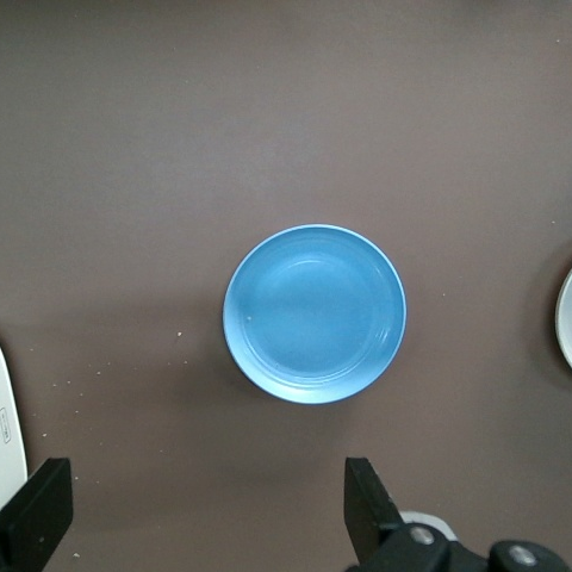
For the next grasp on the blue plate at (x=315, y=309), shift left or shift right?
Right.
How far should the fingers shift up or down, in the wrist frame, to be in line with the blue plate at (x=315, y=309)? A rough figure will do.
Up by 11mm.
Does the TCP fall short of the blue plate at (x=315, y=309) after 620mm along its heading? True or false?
False.
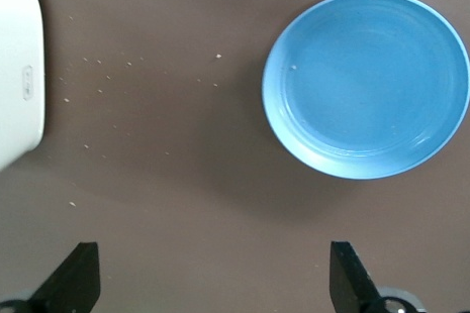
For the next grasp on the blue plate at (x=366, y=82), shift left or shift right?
Right.
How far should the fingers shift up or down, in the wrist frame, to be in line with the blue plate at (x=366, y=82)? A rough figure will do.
Up by 62mm.
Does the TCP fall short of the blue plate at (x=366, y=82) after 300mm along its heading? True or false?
False.
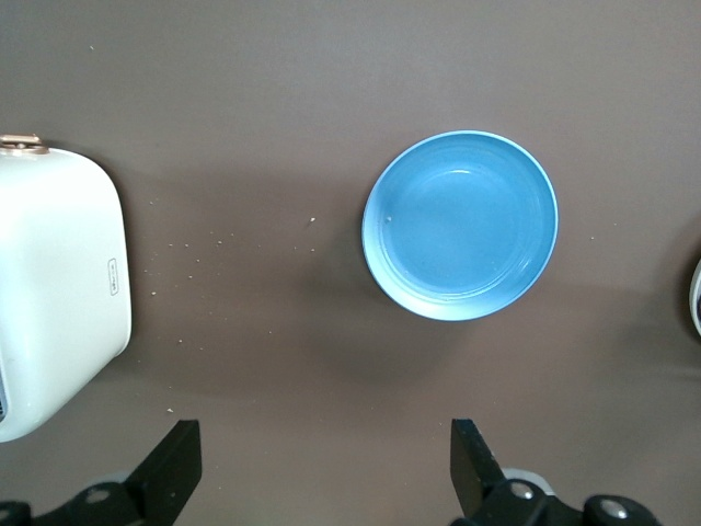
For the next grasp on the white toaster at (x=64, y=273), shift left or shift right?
Left.
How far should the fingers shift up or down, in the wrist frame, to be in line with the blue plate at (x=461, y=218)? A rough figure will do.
Up by 89mm.
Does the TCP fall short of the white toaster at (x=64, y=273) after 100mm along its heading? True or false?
True.
